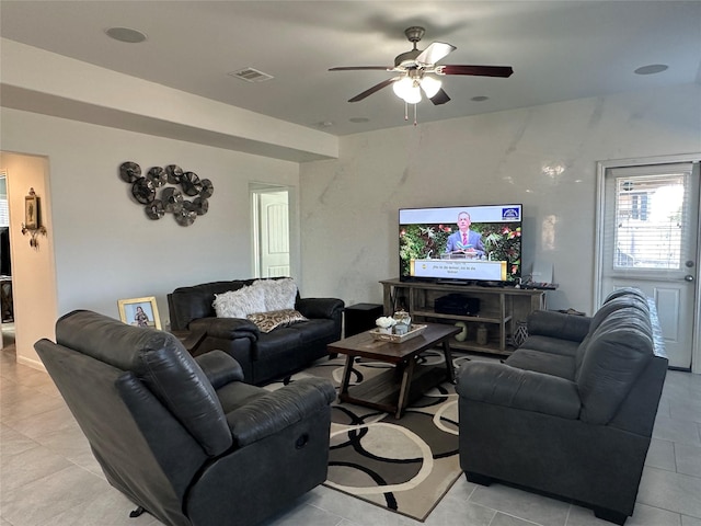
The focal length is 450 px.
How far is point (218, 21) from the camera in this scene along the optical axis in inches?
112

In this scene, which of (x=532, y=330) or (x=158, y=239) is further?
(x=158, y=239)

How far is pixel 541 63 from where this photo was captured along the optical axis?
11.8 ft

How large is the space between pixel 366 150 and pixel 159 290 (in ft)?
10.3

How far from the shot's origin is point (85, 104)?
361 centimetres

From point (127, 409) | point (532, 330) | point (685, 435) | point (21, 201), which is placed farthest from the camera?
point (21, 201)

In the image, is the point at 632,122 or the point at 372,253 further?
the point at 372,253

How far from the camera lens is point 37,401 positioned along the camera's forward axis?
3.75m

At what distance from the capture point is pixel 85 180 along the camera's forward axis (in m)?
4.26

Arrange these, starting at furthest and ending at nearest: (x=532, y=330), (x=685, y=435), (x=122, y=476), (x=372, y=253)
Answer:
(x=372, y=253) → (x=532, y=330) → (x=685, y=435) → (x=122, y=476)

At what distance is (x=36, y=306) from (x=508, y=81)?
5058 mm

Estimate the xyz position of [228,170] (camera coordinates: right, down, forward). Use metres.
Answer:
(-1.52, -1.16, 5.63)

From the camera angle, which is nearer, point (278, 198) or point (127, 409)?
point (127, 409)

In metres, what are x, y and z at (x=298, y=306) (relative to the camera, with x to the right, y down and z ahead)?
(-0.57, 0.47, 4.93)

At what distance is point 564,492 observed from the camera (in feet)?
7.15

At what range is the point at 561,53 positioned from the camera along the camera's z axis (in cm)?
340

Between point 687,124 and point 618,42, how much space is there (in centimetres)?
160

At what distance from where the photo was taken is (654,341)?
215 centimetres

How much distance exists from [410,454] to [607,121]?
12.6 feet

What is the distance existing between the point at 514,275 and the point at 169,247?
3761 millimetres

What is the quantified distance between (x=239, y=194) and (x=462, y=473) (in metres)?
4.37

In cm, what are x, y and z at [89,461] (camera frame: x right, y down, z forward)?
(-160, 122, 276)

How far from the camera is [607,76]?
3.94m
